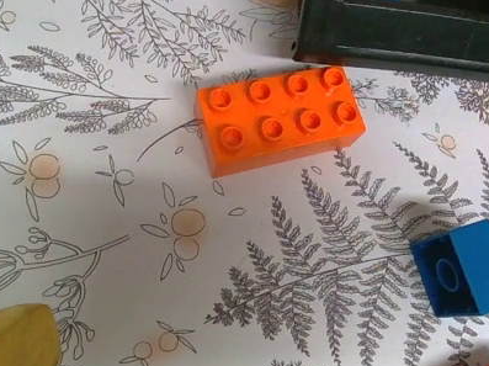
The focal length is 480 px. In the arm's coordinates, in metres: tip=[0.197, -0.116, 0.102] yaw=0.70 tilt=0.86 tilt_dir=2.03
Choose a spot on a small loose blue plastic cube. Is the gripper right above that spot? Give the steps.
Small loose blue plastic cube: at (466, 271)
Going straight down, the gripper lands at: (228, 330)
Offset right in the image: about 0.081 m
Offset up in the image: about 0.018 m
Image right, in the arm's axes = (cos(yaw), sin(yaw)) = (cos(0.70), sin(0.70)) = (0.765, 0.644)
Image up, in the arm's axes = (-sin(yaw), cos(yaw)) = (-0.644, 0.765)
Move = offset right * image right + offset up * image up = 0.081 * (0.765, 0.644) + 0.018 * (-0.644, 0.765) = (0.050, 0.066) m
Target = tip + move = (0.197, -0.116) + (0.050, 0.066) = (0.247, -0.050) m
Distance to move = sqrt(0.050^2 + 0.066^2) = 0.083 m
Lined up (within 0.02 m)? 0.083 >= 0.02, so no
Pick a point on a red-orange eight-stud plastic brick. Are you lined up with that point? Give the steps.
Red-orange eight-stud plastic brick: at (280, 117)
Going straight down, the gripper lands at: (228, 330)
Offset right in the image: about 0.015 m
Offset up in the image: about 0.078 m
Image right, in the arm's axes = (cos(yaw), sin(yaw)) = (cos(0.70), sin(0.70)) = (0.765, 0.644)
Image up, in the arm's axes = (-sin(yaw), cos(yaw)) = (-0.644, 0.765)
Move = offset right * image right + offset up * image up = 0.015 * (0.765, 0.644) + 0.078 * (-0.644, 0.765) = (-0.039, 0.069) m
Target = tip + move = (0.197, -0.116) + (-0.039, 0.069) = (0.158, -0.047) m
Distance to move = sqrt((-0.039)^2 + 0.069^2) = 0.079 m
Lined up (within 0.02 m)? 0.079 >= 0.02, so no
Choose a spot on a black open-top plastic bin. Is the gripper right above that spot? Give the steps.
Black open-top plastic bin: at (418, 54)
Going straight down, the gripper lands at: (228, 330)
Offset right in the image: about 0.070 m
Offset up in the image: about 0.105 m
Image right, in the arm's axes = (cos(yaw), sin(yaw)) = (cos(0.70), sin(0.70)) = (0.765, 0.644)
Image up, in the arm's axes = (-sin(yaw), cos(yaw)) = (-0.644, 0.765)
Move = offset right * image right + offset up * image up = 0.070 * (0.765, 0.644) + 0.105 * (-0.644, 0.765) = (-0.014, 0.125) m
Target = tip + move = (0.197, -0.116) + (-0.014, 0.125) = (0.183, 0.009) m
Distance to move = sqrt((-0.014)^2 + 0.125^2) = 0.126 m
Lined up (within 0.02 m)? 0.126 >= 0.02, so no
